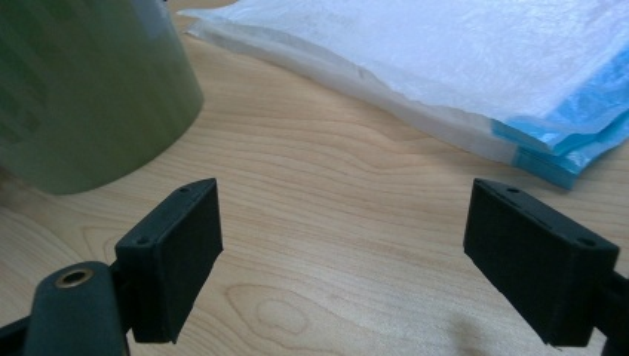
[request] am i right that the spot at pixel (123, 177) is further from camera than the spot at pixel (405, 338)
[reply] Yep.
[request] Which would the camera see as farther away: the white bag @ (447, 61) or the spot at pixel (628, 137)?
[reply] The white bag @ (447, 61).
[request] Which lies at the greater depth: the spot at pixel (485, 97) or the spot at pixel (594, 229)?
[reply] The spot at pixel (485, 97).
